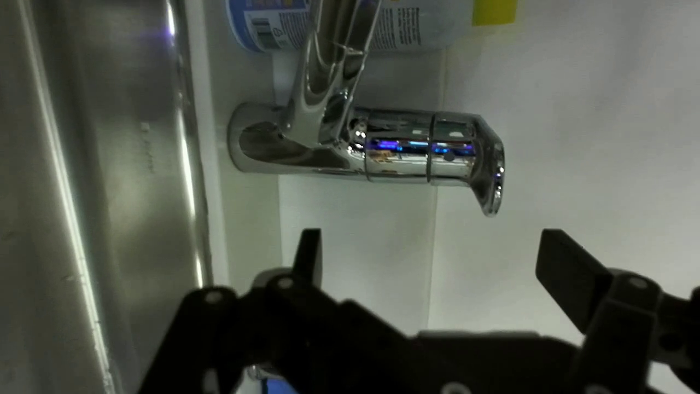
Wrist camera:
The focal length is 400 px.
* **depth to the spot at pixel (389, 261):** 0.415 m
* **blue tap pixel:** no blue tap in this image
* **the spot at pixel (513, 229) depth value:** 0.378 m
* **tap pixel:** (396, 146)
